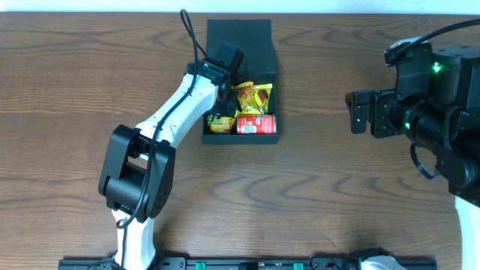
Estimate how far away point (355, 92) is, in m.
0.49
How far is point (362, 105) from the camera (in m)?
0.49
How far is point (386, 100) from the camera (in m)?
0.47
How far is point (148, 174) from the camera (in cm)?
48.3
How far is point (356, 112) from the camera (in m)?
0.49
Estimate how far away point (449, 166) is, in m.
0.34
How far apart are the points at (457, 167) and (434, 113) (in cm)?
9.5
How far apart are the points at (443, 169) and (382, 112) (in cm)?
13.9
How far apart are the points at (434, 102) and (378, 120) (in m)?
0.10
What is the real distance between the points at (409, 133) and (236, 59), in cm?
39.4
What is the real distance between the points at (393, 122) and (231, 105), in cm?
41.6
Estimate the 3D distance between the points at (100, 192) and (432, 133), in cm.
45.6
